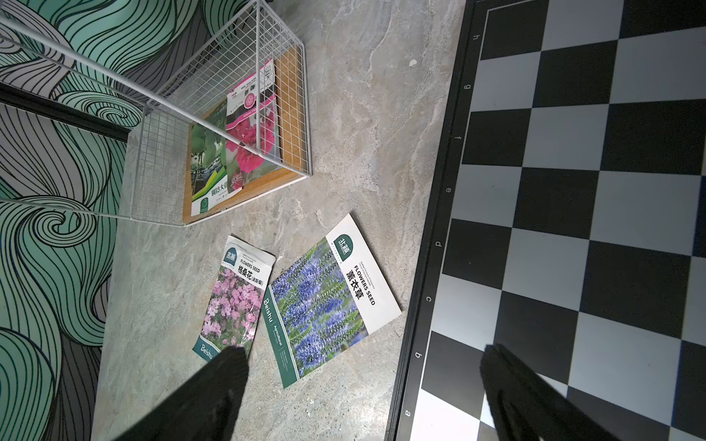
Is the target, the chessboard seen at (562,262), left or right of where the fingers are? Tell me briefly. Hmm, right.
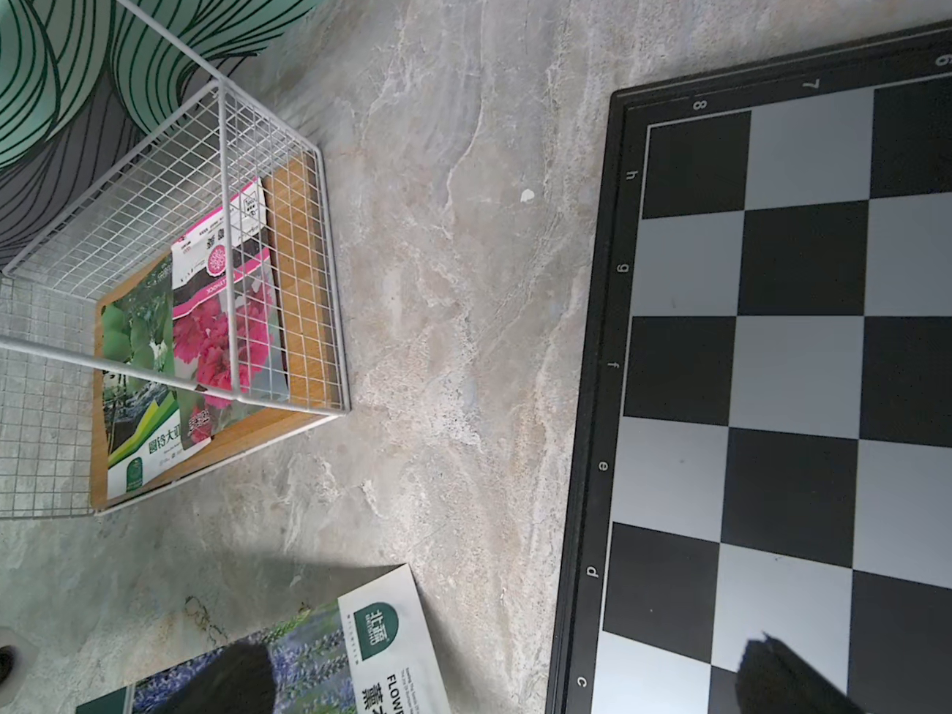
Is the target, the chessboard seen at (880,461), left or right of where the fingers are? Tell me briefly. Hmm, right.
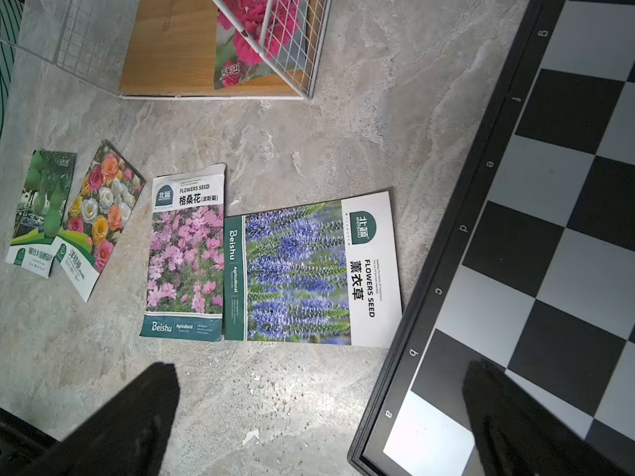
Is the target, the black-framed chessboard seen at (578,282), left or right of where the fingers are? Tell me briefly. Hmm, right.
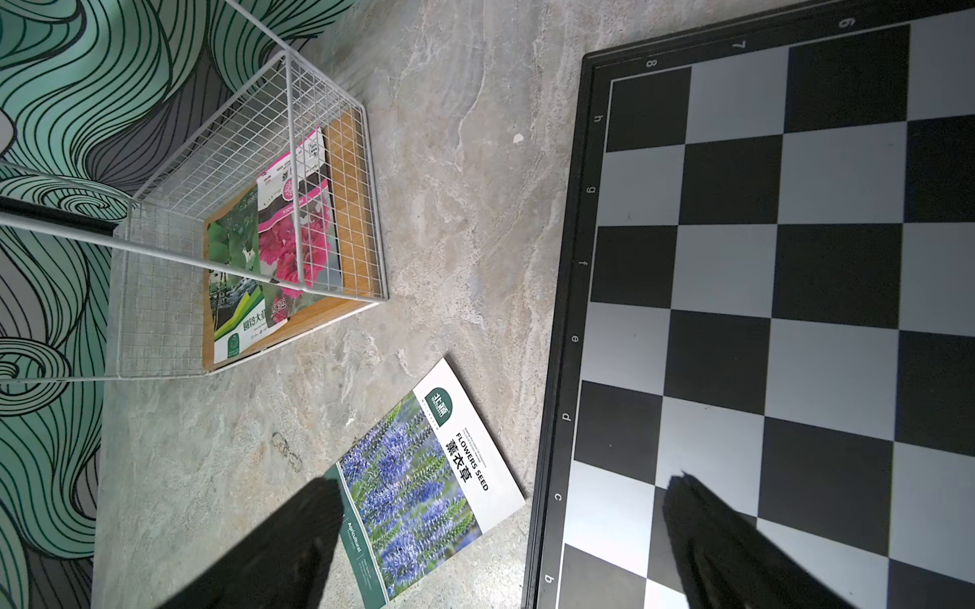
Is the target, the chessboard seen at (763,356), left or right of where the fingers are? Tell me briefly. Hmm, right.
